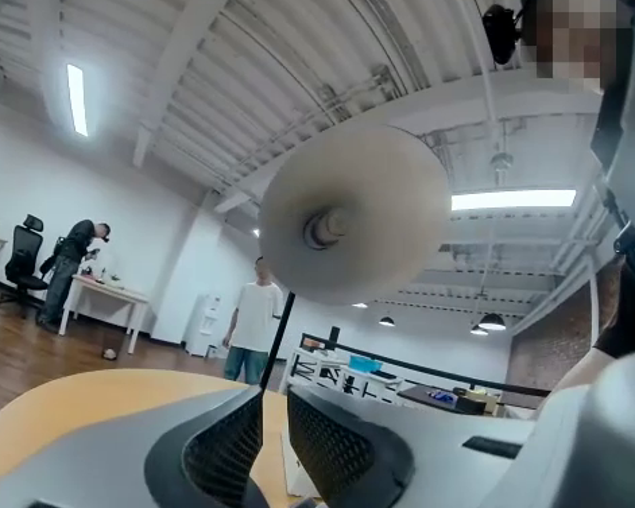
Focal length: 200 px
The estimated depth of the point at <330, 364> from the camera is 2.42 m.
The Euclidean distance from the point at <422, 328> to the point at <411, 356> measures 0.77 m.
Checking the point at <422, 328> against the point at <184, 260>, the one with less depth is the point at <184, 260>.
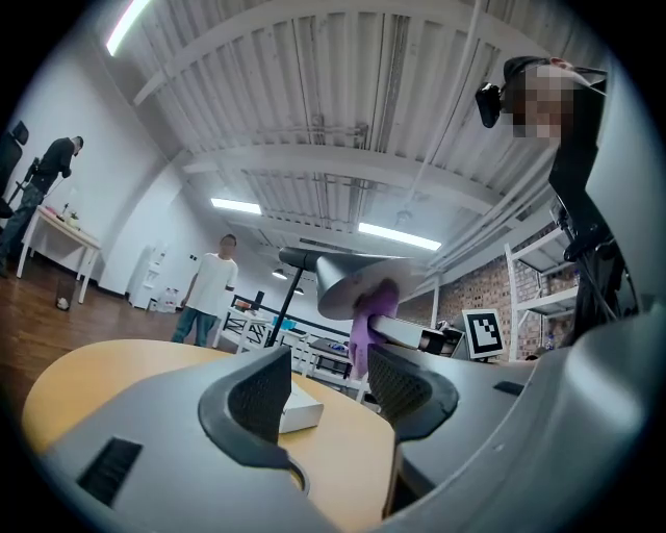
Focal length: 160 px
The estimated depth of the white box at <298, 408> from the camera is 0.32 m.
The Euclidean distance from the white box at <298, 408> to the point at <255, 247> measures 5.56 m.
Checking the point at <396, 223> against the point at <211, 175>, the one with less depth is the point at <396, 223>.
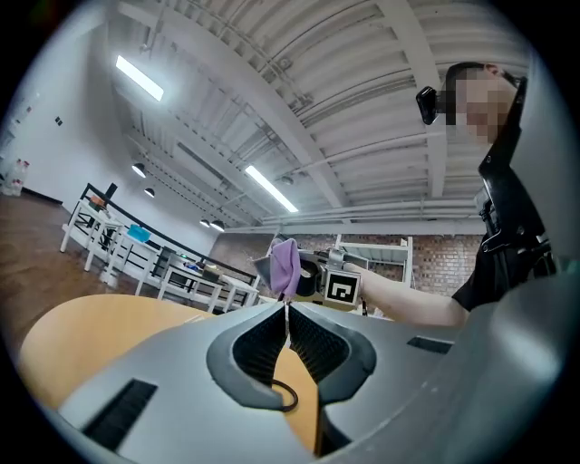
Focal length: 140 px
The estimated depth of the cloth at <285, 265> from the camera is 0.26 m.
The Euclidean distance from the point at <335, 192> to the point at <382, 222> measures 1.04 m.
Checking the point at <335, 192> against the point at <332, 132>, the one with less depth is the point at <332, 132>.
